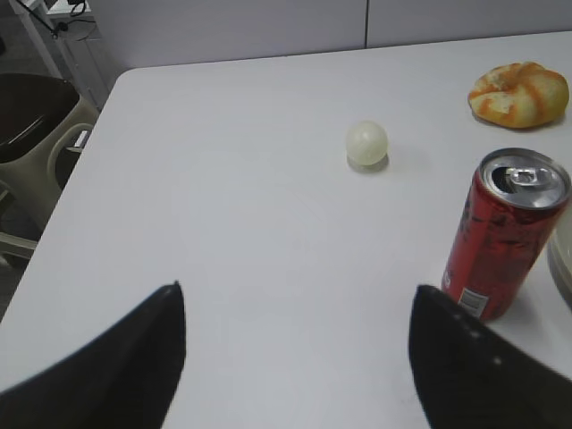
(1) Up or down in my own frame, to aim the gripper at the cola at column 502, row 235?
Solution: down
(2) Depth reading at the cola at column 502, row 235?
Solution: approximately 28.6 cm
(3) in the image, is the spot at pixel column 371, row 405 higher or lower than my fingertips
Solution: lower
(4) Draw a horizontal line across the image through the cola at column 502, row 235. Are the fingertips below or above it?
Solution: below
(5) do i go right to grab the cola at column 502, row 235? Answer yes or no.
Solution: yes
